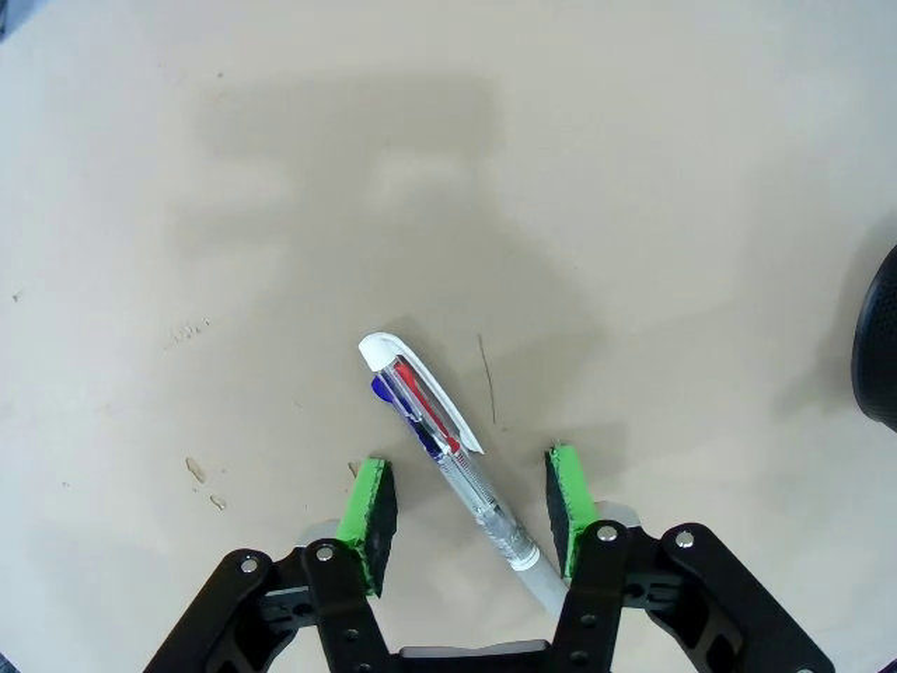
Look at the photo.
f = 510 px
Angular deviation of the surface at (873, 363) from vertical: 11°
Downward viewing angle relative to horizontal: 72°
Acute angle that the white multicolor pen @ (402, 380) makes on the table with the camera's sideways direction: 58°
